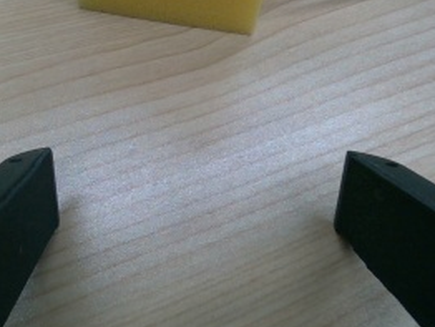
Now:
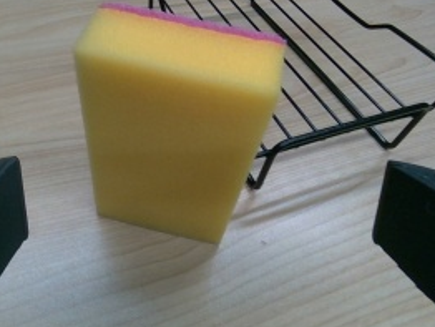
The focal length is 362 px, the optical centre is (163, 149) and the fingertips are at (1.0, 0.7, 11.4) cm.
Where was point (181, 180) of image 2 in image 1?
out of view
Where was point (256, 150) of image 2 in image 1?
out of view
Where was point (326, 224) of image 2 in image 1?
[405, 11]
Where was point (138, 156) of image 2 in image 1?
out of view
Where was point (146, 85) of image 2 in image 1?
out of view
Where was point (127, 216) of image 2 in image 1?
[120, 9]
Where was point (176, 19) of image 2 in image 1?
out of view
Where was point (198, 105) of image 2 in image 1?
out of view
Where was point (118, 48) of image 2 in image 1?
out of view
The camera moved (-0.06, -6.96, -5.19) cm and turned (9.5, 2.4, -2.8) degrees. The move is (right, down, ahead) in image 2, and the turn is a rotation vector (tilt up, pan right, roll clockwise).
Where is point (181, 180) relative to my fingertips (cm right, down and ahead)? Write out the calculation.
Match in image 1: out of view, so can't triangulate
Estimated depth ≈ 15.5 cm
Right of the camera = (x − centre x) × depth ÷ focal length = (181 − 163) × 15.5 ÷ 362 = 0.8 cm
Down from the camera = (y − centre y) × depth ÷ focal length = (180 − 149) × 15.5 ÷ 362 = 1.3 cm
From the fingertips = (right, down, depth) − fingertips = (0.8, 1.3, 15.5) − (1.0, 0.7, 11.4) = (-0.2, 0.6, 4.1) cm
Between the fingers? no
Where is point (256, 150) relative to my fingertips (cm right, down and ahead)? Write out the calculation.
Match in image 1: out of view, so can't triangulate
Estimated depth ≈ 13.3 cm
Right of the camera = (x − centre x) × depth ÷ focal length = (256 − 163) × 13.3 ÷ 362 = 3.4 cm
Down from the camera = (y − centre y) × depth ÷ focal length = (150 − 149) × 13.3 ÷ 362 = 0.0 cm
From the fingertips = (right, down, depth) − fingertips = (3.4, 0.0, 13.3) − (1.0, 0.7, 11.4) = (2.4, -0.7, 1.9) cm
Between the fingers? no
